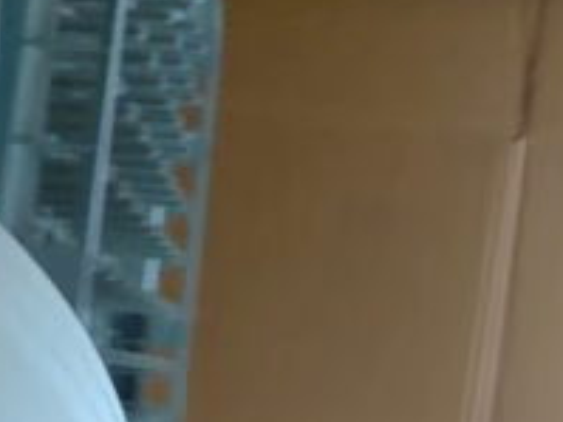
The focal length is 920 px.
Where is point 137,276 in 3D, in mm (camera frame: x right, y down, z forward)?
(-147, 66, 919)

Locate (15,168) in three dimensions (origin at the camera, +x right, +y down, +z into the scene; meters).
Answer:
(-0.138, -0.022, 0.467)

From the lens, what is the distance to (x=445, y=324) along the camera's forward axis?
1.137 m

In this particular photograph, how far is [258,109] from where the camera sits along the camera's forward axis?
1.166 m

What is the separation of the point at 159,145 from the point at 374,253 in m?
0.348

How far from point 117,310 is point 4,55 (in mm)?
458

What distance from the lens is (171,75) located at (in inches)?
36.56

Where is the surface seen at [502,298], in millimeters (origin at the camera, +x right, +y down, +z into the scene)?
(257, 107, 1140)

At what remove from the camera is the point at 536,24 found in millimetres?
1172

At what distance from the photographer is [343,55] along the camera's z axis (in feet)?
3.840

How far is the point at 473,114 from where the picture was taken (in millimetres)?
1162

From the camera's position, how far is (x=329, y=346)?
1134 millimetres

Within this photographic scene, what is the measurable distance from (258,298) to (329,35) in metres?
0.334

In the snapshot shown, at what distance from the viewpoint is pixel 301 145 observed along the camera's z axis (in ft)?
3.807

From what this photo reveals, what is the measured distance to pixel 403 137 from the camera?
1160 millimetres

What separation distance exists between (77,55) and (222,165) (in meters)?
0.678
